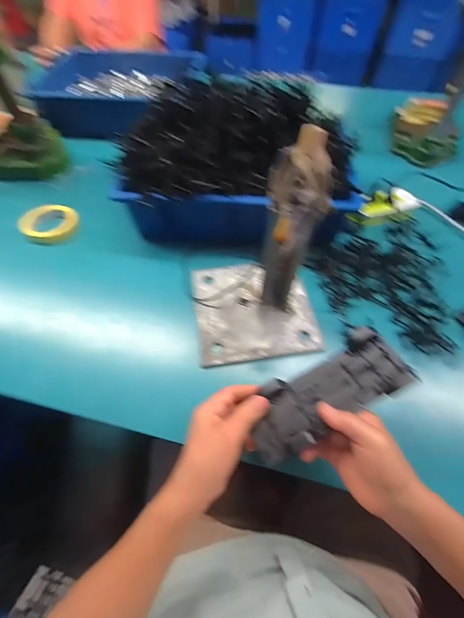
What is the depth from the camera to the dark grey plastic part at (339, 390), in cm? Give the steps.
Edge pixels: (252, 450), (399, 357)
Real span across the line of sight ~ 20.3 cm
Span in the image = sqrt((399 - 252)**2 + (450 - 357)**2) = 174 px
Focal length ~ 280 px
Depth = focal length * real span / span in the image = 280 * 20.3 / 174 = 32.7 cm
